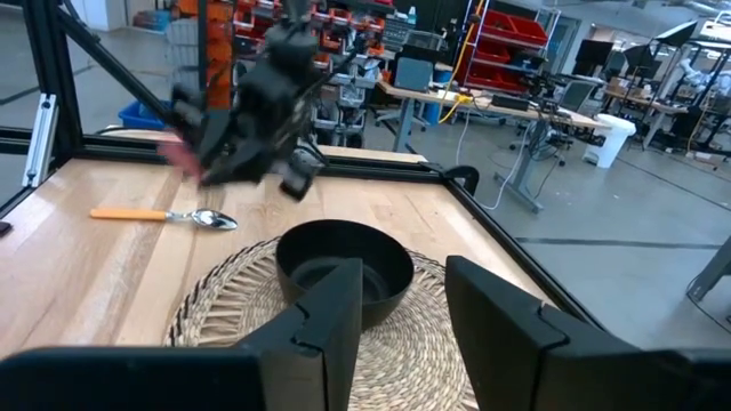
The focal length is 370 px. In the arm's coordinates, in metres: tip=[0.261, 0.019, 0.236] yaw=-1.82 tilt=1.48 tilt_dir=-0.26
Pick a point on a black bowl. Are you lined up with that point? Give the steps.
Black bowl: pixel (326, 241)
Going straight down, the gripper lands: below the image
Offset right in the image ~ -0.039 m
Offset up in the image ~ 0.331 m
Image right, in the arm's axes = (cos(yaw), sin(yaw)) = (cos(-1.82), sin(-1.82)) = (-0.247, -0.969)
Image up, in the arm's axes = (-sin(yaw), cos(yaw)) = (0.969, -0.247)
Move = offset right * image right + offset up * image up = -0.039 * (-0.247, -0.969) + 0.331 * (0.969, -0.247) = (0.330, -0.044) m
New position = tip + move = (0.261, 0.019) + (0.330, -0.044) = (0.591, -0.025) m
Length of the move = sqrt(0.330**2 + (-0.044)**2) = 0.333 m
Lined up (within 0.02 m)? 0.333 >= 0.02, so no
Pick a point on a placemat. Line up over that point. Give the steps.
Placemat: pixel (409, 377)
Going straight down, the gripper lands: below the image
Offset right in the image ~ 0.065 m
Offset up in the image ~ 0.165 m
Image right, in the arm's axes = (cos(yaw), sin(yaw)) = (cos(-1.82), sin(-1.82)) = (-0.247, -0.969)
Image up, in the arm's axes = (-sin(yaw), cos(yaw)) = (0.969, -0.247)
Move = offset right * image right + offset up * image up = 0.065 * (-0.247, -0.969) + 0.165 * (0.969, -0.247) = (0.144, -0.104) m
New position = tip + move = (0.261, 0.019) + (0.144, -0.104) = (0.405, -0.085) m
Length of the move = sqrt(0.144**2 + (-0.104)**2) = 0.178 m
Lined up before the move (within 0.02 m)? 0.178 >= 0.02, so no
